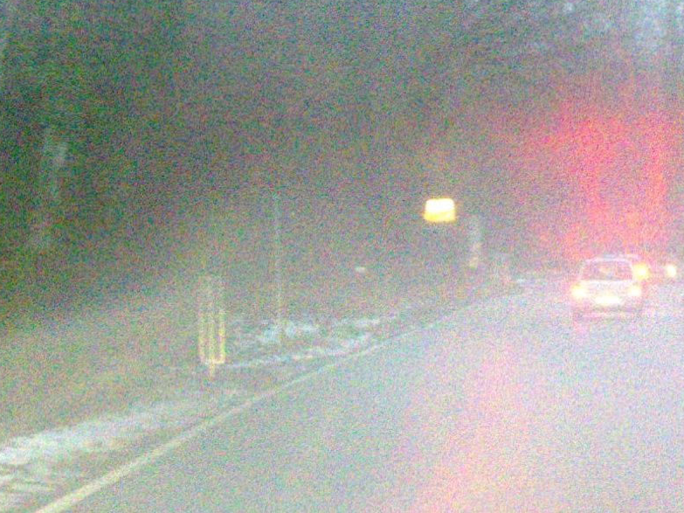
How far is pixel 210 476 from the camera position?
20333 millimetres

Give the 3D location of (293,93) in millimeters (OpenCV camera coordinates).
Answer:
(-800, -2680, 49712)

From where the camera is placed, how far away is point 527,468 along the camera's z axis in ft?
70.8

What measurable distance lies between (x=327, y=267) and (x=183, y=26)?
28975 millimetres

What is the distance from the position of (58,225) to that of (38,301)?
3.51 feet

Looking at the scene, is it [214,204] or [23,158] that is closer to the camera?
[23,158]

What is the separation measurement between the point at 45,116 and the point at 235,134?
65.0 ft

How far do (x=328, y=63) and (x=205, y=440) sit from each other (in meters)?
32.4

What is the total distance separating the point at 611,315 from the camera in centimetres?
6723

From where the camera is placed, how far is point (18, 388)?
117ft

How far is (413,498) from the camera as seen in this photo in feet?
62.6

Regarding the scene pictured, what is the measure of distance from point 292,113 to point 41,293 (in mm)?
14225

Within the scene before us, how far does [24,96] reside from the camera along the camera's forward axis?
37431 millimetres

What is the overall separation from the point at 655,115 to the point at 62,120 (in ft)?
97.8

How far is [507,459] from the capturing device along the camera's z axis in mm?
21756

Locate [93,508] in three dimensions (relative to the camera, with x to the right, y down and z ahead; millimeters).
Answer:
(-1484, 1490, 17848)

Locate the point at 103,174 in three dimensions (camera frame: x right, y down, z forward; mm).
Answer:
(-2909, -995, 36515)

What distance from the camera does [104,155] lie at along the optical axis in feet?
120

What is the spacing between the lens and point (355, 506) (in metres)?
17.7
